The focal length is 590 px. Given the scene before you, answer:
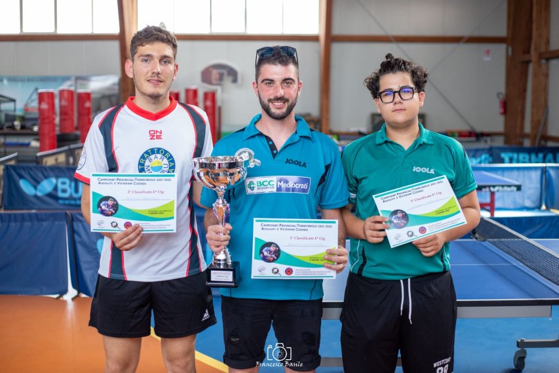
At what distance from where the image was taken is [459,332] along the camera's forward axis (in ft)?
18.1

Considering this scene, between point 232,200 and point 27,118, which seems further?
point 27,118

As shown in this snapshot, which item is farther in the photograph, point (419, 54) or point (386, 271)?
point (419, 54)

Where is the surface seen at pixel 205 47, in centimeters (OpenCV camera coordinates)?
(-231, -434, 1856)

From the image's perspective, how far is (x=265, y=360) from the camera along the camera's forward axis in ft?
15.2

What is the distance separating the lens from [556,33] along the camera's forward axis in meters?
15.6

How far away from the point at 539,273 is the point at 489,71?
16424mm

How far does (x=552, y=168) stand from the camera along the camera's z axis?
10.1 m

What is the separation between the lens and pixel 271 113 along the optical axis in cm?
273

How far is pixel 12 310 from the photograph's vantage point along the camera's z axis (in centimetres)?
615

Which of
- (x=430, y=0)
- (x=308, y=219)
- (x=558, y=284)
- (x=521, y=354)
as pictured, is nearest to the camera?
(x=308, y=219)

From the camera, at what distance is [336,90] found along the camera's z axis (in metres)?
18.8

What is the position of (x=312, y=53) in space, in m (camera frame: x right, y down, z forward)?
(1.05, -4.17, 18.64)

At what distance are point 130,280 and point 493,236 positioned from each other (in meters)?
3.13

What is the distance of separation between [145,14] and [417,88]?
17.1 meters

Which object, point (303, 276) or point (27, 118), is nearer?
point (303, 276)

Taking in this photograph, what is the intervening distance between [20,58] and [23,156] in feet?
17.3

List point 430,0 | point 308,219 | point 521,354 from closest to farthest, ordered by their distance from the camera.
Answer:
point 308,219
point 521,354
point 430,0

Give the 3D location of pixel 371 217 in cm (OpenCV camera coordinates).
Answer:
(43, 14, 275)

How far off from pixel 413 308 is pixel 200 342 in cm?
294

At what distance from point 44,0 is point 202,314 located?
1822 cm

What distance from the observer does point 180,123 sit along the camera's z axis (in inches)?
118

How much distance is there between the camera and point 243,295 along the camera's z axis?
9.09 ft
